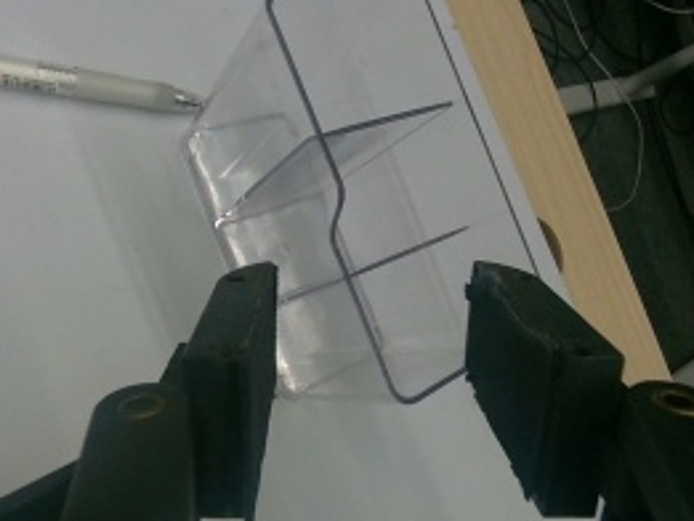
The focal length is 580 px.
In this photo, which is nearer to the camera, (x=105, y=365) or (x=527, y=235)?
(x=105, y=365)

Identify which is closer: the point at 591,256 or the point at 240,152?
the point at 240,152

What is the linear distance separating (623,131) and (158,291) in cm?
150.0

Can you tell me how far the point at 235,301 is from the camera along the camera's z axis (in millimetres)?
87

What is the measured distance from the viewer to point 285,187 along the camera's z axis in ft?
0.630

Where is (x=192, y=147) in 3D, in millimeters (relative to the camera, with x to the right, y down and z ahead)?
(-67, -49, 248)

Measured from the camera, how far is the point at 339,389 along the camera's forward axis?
205 mm

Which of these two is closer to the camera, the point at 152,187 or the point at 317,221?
the point at 317,221

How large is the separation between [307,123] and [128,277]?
0.342 feet

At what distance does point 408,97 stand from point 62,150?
13.5 cm

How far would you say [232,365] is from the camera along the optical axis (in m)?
0.071

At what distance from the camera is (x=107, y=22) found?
24.3 cm

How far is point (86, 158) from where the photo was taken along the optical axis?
0.743 ft

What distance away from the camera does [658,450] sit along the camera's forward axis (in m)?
0.061

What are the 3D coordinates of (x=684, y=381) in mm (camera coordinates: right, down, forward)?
(798, 288, 1392)

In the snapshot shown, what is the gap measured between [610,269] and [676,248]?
1268 millimetres

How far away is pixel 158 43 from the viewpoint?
25.3cm

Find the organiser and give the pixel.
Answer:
(344,155)
